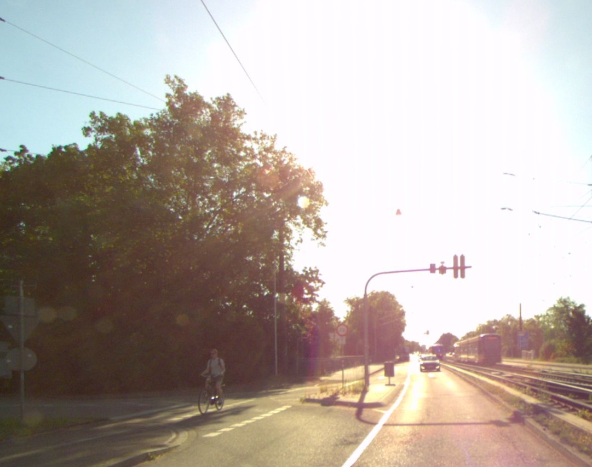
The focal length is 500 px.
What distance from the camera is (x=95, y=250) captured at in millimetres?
37562

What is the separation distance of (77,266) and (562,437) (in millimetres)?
33629

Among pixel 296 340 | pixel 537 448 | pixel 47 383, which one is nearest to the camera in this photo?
pixel 537 448

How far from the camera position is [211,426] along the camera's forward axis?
13.0 metres

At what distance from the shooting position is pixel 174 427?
1264 centimetres

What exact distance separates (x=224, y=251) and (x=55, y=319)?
460 inches

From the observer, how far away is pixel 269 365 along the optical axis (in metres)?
36.3

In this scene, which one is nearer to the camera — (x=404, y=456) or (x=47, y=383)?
(x=404, y=456)

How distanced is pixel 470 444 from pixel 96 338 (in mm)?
28087

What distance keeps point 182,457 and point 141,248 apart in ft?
77.5

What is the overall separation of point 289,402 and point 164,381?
15303 mm

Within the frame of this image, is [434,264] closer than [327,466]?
No

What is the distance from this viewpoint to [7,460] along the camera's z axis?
9519mm

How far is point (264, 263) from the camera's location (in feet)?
128

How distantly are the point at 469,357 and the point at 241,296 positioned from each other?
37985mm

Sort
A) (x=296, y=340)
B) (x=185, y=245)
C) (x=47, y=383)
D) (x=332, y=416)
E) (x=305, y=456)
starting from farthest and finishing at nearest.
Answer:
1. (x=296, y=340)
2. (x=47, y=383)
3. (x=185, y=245)
4. (x=332, y=416)
5. (x=305, y=456)

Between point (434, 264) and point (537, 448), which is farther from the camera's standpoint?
point (434, 264)

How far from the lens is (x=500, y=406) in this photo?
12.5 meters

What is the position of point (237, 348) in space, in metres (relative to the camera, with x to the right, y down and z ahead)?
(-3.38, 7.04, 32.24)

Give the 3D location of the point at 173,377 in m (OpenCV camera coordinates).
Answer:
(-6.75, 8.34, 30.80)

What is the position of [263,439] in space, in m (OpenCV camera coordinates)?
(-0.69, 4.15, 10.13)

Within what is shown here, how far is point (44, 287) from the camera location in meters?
35.9

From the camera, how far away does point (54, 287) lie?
36.1 m
